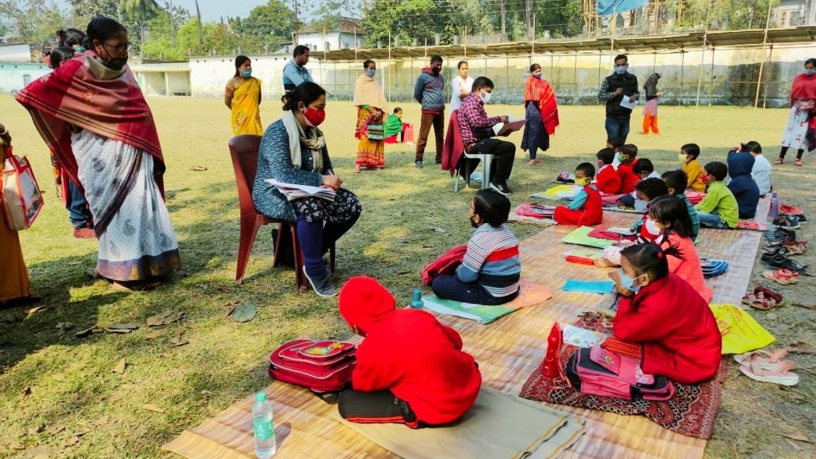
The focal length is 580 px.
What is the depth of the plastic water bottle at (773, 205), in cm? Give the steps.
Edges: (776, 192), (772, 218)
Actual size ≈ 30.7 cm
Size in the image = √((776 − 772)² + (218 − 192)²) = 26 px
Distance = focal length × actual size / size in the image = 580 × 30.7 / 26 = 684.8 cm
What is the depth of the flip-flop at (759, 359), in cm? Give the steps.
Edges: (734, 358), (792, 361)
Actual size ≈ 33.3 cm
Size in the image = √((792 − 734)² + (361 − 358)²) = 58 px
Distance = focal length × actual size / size in the image = 580 × 33.3 / 58 = 333.0 cm
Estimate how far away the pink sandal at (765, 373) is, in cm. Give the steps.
Edges: (739, 367), (799, 378)
Actual size ≈ 33.5 cm
Size in the image = √((799 − 739)² + (378 − 367)²) = 61 px
Distance = focal length × actual size / size in the image = 580 × 33.5 / 61 = 318.5 cm
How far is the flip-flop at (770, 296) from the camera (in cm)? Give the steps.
Edges: (754, 288), (782, 305)
Actual size ≈ 24.2 cm
Size in the image = √((782 − 754)² + (305 − 288)²) = 33 px
Distance = focal length × actual size / size in the image = 580 × 24.2 / 33 = 425.3 cm
